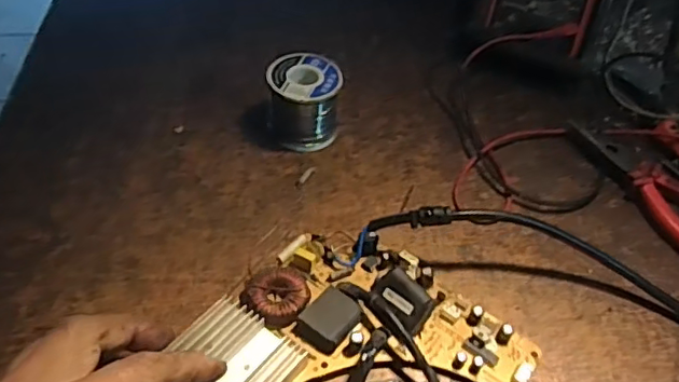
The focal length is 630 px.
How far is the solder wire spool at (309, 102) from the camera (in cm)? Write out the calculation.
Opposite edges: (304, 52), (304, 152)
Physical size ≈ 7.3 cm
Size in the image = 152 − 52 = 100 px
Distance from the camera = focal length × physical size ÷ size in the image = 630 × 7.3 ÷ 100 = 46.0 cm
